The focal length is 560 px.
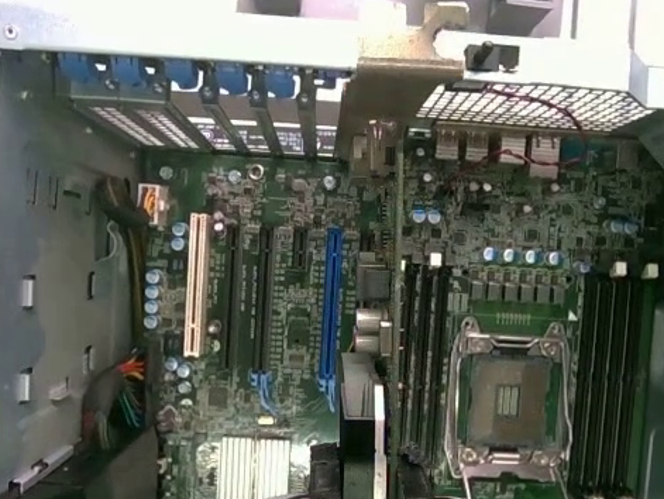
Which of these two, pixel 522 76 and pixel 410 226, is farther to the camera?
pixel 410 226

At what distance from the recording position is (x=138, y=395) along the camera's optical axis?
315mm

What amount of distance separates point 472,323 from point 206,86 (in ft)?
0.69

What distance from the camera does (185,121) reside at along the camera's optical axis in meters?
0.27

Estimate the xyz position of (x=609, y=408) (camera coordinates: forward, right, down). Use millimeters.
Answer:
(341, 176, 100)

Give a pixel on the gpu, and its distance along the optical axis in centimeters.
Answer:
(367, 440), 12.9 centimeters

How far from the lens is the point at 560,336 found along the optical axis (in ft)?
1.13

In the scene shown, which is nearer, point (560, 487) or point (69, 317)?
point (69, 317)

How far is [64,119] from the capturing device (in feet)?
0.81

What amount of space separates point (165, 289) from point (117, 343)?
4.2cm

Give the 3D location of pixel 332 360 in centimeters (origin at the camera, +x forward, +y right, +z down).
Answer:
(33.8, 0.0, 6.8)

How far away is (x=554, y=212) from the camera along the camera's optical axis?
1.144 ft

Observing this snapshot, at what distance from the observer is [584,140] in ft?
1.08

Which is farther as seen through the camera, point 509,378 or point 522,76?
point 509,378

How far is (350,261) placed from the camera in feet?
1.13

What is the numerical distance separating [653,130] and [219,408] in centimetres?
29.0

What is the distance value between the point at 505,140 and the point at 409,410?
0.566 ft

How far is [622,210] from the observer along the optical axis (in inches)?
13.78
